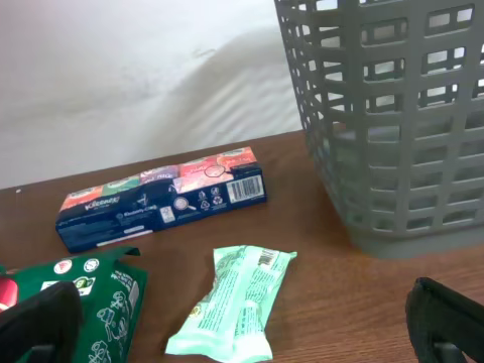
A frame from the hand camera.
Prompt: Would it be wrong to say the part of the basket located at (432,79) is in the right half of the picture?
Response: no

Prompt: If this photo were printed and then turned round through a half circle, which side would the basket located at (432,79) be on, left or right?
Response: left

